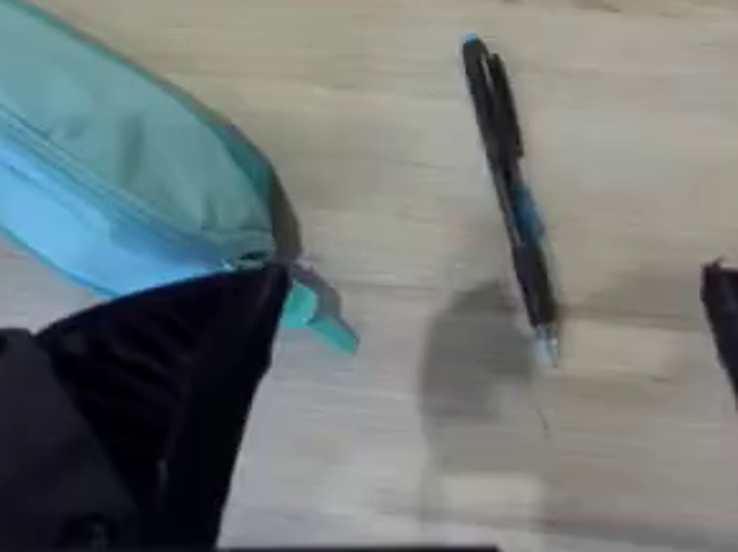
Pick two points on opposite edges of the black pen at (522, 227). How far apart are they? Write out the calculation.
Real size ≈ 14.3 cm
Endpoints: (479, 41), (554, 361)
Apparent size = √((554 − 479)² + (361 − 41)²) = 329 px
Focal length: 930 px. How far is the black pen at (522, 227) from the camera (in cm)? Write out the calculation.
Depth = focal length × real size ÷ apparent size = 930 × 14.3 ÷ 329 = 40.4 cm
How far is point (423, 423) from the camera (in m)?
0.396
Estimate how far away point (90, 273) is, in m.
0.353
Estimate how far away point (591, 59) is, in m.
0.413
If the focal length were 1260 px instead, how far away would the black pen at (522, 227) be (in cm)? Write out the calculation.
Depth = focal length × real size ÷ apparent size = 1260 × 14.3 ÷ 329 = 54.8 cm
